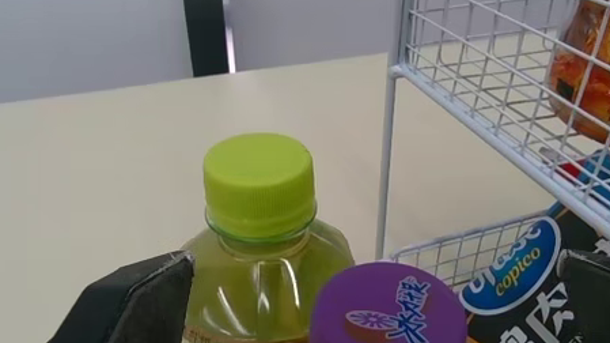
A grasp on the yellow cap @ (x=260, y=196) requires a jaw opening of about 2.8 centimetres.
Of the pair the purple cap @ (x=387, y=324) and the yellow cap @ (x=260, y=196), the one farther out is the yellow cap.
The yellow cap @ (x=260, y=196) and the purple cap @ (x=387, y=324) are 5.3 centimetres apart.
